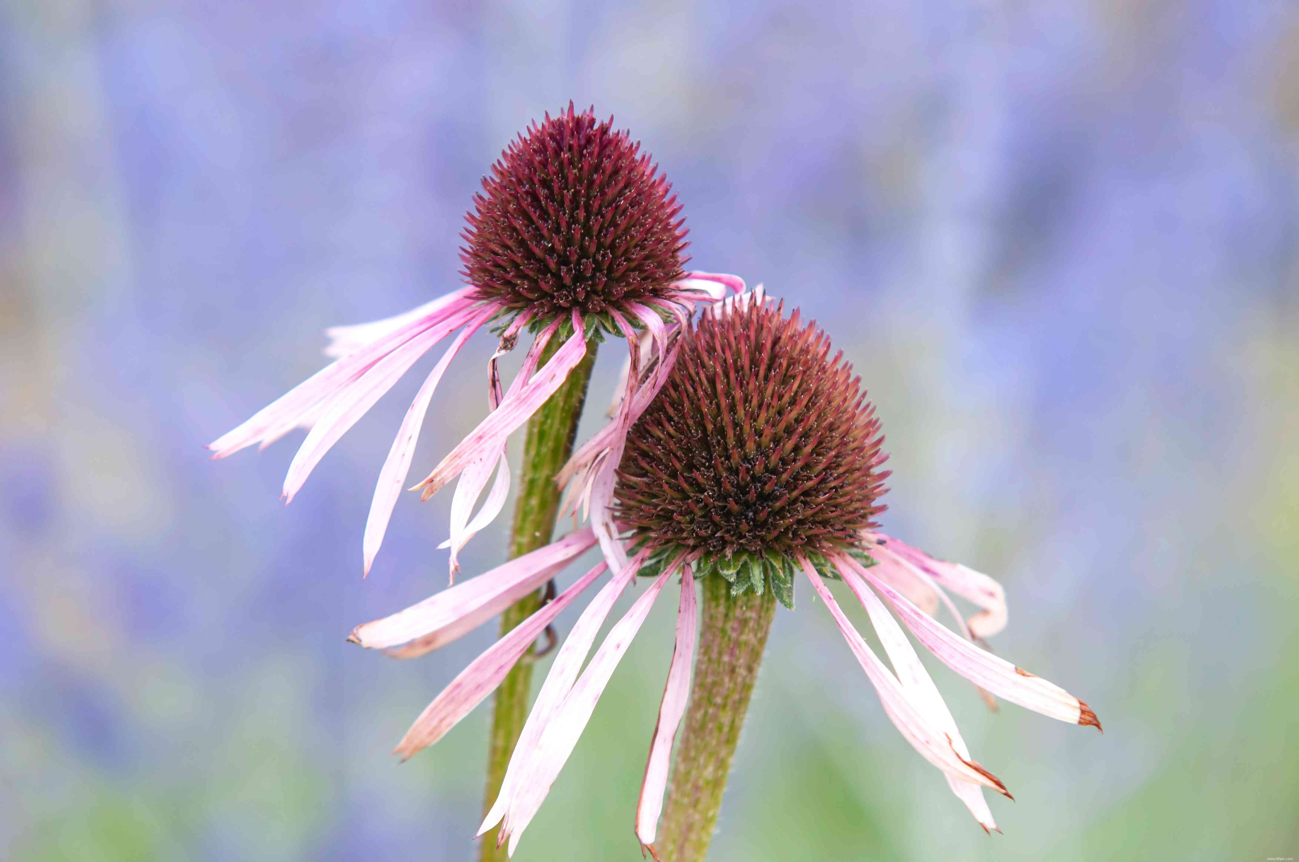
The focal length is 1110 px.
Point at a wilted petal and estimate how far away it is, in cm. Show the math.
Position in the image: (577, 714)
Edges: (509, 852), (665, 569)
Size in pixels = √((665 - 509)² + (852 - 569)²) = 323 px
Actual size ≈ 3.4 cm
Distance = focal length · actual size / size in pixels = 1110 · 3.4 / 323 = 11.7 cm
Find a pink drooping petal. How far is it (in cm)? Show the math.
Position in the image: (559, 689)
Edges: (481, 832), (642, 552)
Size in pixels = √((642 - 481)² + (832 - 552)²) = 323 px
Actual size ≈ 3.6 cm
Distance = focal length · actual size / size in pixels = 1110 · 3.6 / 323 = 12.4 cm
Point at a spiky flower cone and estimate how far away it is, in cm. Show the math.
Position in the image: (754, 453)
Edges: (712, 573), (798, 313)
Size in pixels = √((798 - 712)² + (573 - 313)²) = 274 px
Actual size ≈ 3.4 cm
Distance = focal length · actual size / size in pixels = 1110 · 3.4 / 274 = 13.8 cm
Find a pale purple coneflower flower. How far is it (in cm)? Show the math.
Position in the image: (516, 271)
Edges: (286, 501), (660, 174)
Size in pixels = √((660 - 286)² + (501 - 174)²) = 497 px
Actual size ≈ 6.0 cm
Distance = focal length · actual size / size in pixels = 1110 · 6.0 / 497 = 13.4 cm
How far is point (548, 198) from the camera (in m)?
0.136
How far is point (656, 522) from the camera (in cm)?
13.6
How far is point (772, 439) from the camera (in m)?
0.136
